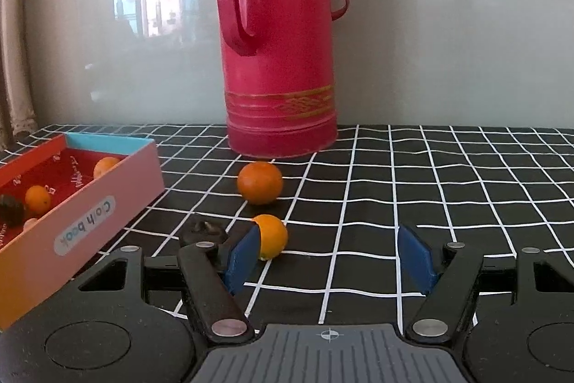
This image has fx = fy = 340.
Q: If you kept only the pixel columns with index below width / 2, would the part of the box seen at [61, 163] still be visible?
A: yes
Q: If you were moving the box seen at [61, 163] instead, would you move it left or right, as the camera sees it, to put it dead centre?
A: right
